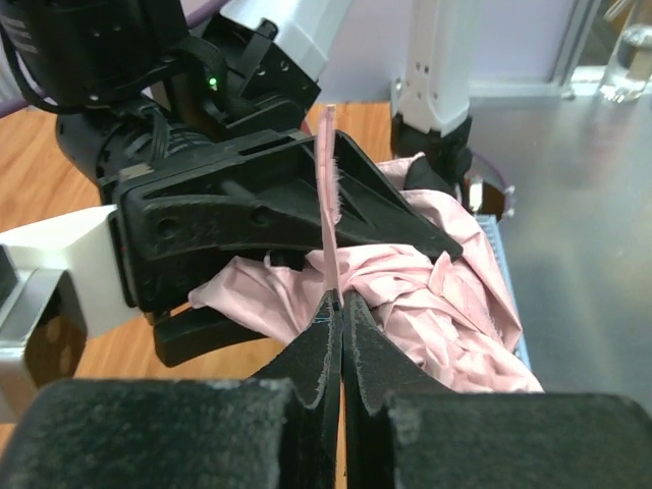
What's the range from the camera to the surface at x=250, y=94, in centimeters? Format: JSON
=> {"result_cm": 24.5}
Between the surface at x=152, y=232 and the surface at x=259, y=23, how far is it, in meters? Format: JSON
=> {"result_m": 0.158}
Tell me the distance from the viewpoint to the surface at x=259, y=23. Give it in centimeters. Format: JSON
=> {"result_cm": 24.7}
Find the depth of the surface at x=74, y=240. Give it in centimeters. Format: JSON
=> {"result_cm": 15.3}
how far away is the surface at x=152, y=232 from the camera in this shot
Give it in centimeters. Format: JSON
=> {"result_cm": 14.5}
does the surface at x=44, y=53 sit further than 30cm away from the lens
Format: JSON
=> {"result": false}
